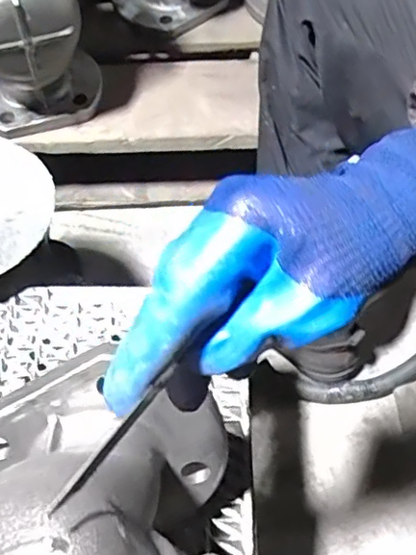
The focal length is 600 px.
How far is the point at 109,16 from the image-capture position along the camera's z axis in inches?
32.00

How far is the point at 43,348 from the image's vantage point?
0.494 metres

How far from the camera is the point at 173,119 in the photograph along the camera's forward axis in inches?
29.13

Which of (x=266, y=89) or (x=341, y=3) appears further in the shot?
(x=266, y=89)

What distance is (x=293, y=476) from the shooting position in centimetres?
63.3

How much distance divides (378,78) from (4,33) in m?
0.361

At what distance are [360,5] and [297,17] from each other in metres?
0.045

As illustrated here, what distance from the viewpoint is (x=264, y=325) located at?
244mm

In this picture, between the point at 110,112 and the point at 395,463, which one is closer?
the point at 395,463

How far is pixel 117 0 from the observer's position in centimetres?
81.9

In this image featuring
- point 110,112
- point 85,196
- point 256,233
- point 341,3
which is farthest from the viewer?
point 85,196

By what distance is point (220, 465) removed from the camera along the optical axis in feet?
1.244

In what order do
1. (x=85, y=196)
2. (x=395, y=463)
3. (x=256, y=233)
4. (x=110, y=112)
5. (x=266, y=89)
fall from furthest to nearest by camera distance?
(x=85, y=196)
(x=110, y=112)
(x=395, y=463)
(x=266, y=89)
(x=256, y=233)

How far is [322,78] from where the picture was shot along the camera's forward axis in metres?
0.435

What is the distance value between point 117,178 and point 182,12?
244mm

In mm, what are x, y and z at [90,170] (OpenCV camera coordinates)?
(-154, -139, 773)

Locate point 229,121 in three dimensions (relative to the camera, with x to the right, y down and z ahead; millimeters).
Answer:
(26, -192, 737)

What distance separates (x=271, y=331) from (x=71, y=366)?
14.3cm

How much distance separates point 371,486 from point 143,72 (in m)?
0.565

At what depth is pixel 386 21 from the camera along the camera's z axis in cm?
40.4

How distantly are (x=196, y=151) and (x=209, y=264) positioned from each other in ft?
1.738

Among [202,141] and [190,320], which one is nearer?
[190,320]

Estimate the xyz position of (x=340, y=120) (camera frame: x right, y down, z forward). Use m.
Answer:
(0.100, -0.120, 0.458)
